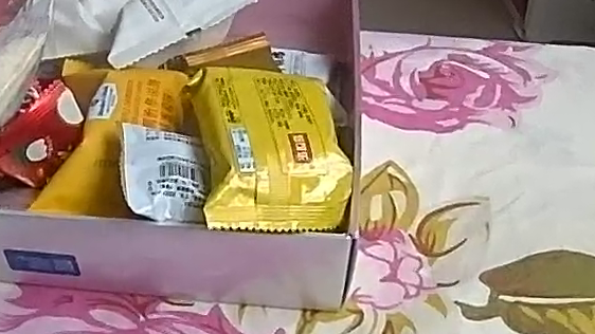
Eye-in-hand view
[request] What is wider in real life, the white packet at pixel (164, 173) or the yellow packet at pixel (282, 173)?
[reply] yellow packet
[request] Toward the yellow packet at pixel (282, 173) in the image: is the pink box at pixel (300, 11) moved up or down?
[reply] down
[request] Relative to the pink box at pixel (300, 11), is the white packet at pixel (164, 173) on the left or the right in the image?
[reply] left
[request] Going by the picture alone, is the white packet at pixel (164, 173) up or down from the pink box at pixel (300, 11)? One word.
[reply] down
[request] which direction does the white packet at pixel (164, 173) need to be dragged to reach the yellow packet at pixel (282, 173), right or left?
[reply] right
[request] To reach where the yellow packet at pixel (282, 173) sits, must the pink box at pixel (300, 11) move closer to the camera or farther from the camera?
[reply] closer
